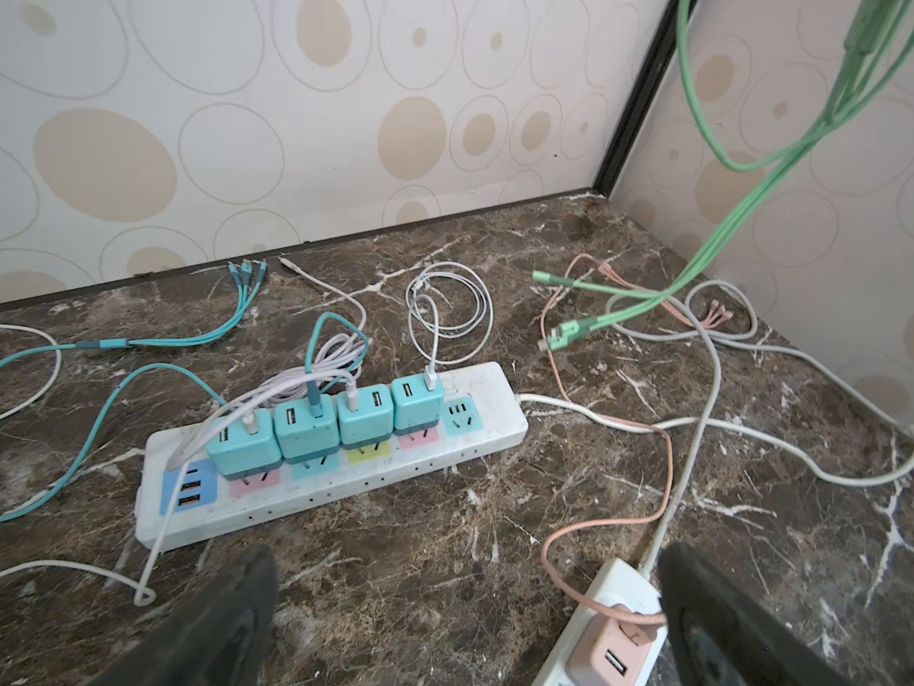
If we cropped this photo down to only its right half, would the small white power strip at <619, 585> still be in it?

yes

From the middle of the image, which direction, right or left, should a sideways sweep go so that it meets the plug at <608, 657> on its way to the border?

right

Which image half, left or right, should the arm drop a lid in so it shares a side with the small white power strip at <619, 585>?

right

